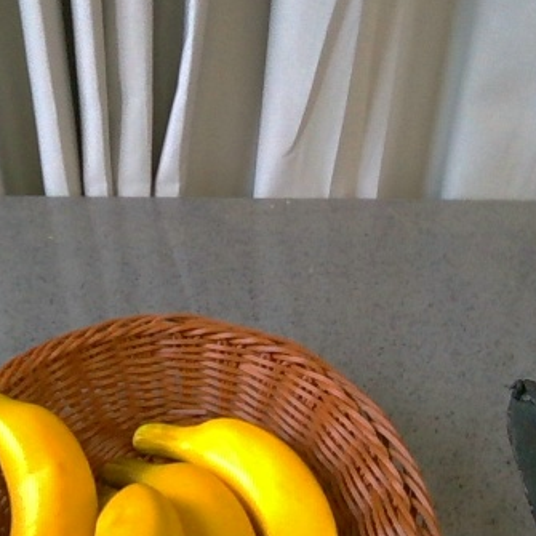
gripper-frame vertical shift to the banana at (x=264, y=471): down: 173 millimetres
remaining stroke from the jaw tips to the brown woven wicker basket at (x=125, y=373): 210 millimetres
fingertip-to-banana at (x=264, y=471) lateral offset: right: 26 millimetres
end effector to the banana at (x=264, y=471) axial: 136 millimetres
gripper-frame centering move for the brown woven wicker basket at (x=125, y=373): left: 48 millimetres, down: 177 millimetres
